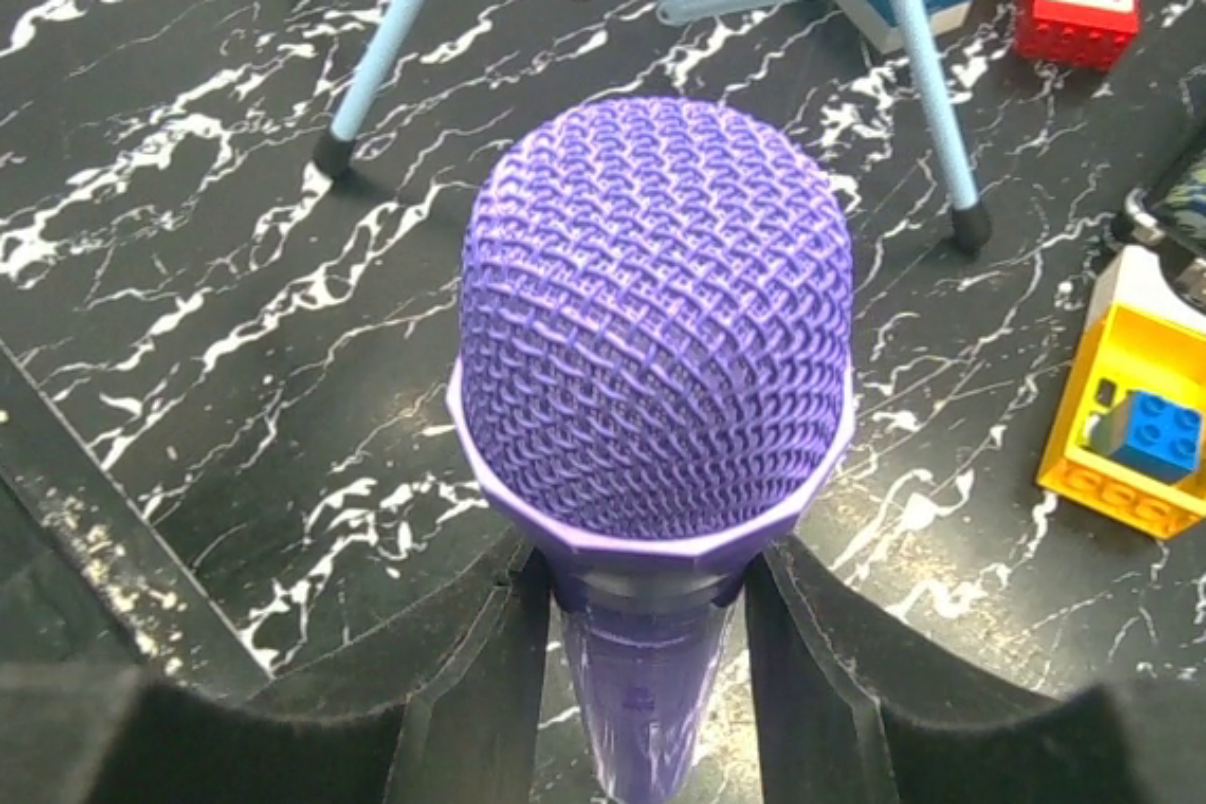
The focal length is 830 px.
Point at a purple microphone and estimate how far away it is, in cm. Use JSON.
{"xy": [650, 400], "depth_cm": 7.8}
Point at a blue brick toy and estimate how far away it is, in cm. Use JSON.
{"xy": [1149, 432], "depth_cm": 36.8}
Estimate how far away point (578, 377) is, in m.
0.078
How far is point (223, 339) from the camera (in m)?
0.414
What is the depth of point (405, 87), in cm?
49.3
